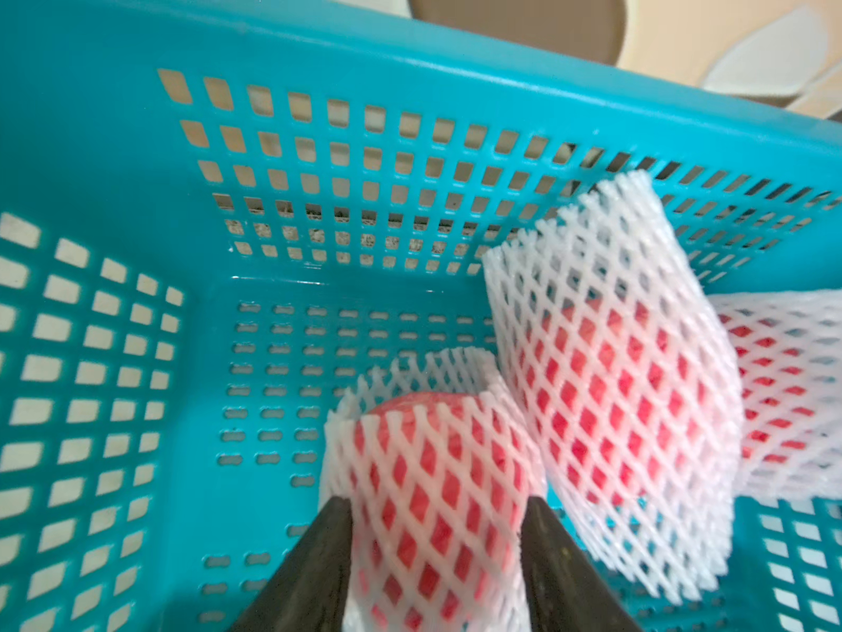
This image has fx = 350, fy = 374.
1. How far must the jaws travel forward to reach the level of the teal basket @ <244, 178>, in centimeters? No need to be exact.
approximately 7 centimeters
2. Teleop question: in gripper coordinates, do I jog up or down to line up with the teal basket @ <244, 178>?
up
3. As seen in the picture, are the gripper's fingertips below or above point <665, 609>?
above
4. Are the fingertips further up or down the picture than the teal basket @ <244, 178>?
down
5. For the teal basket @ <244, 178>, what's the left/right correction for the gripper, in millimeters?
67 millimeters to the left
